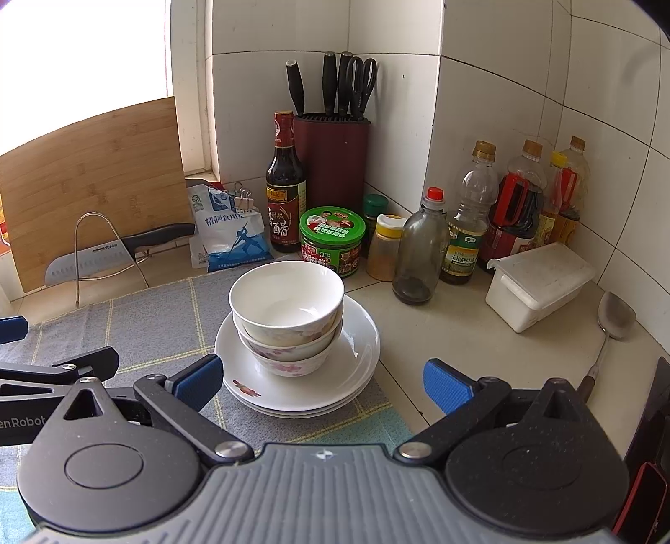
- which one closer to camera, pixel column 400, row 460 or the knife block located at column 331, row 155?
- It looks like pixel column 400, row 460 is nearer.
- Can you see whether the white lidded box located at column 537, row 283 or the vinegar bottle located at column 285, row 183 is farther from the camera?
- That would be the vinegar bottle.
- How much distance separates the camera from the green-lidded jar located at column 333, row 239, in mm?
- 455 mm, roughly.
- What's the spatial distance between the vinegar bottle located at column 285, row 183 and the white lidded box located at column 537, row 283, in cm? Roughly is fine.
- Estimated: 42 cm.
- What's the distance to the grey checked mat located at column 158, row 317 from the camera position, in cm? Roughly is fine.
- Its depth is about 42 cm.
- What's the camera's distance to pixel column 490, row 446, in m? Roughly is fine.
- The depth is 0.05 m.
